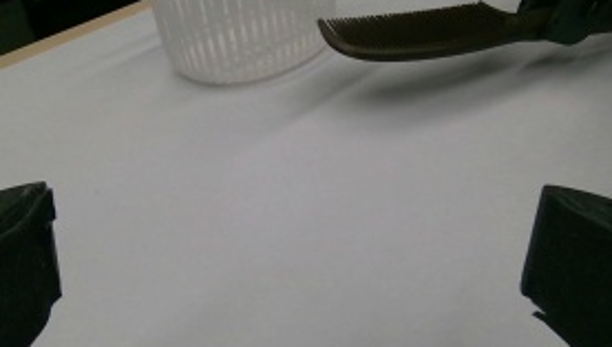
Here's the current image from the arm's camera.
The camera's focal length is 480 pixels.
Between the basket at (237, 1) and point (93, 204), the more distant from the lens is the basket at (237, 1).
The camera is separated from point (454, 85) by 301 mm.
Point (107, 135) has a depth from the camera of 285 mm.
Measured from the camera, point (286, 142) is 265 mm away.
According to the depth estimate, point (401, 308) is 176 mm from the camera.
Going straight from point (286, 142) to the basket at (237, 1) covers 93 mm.
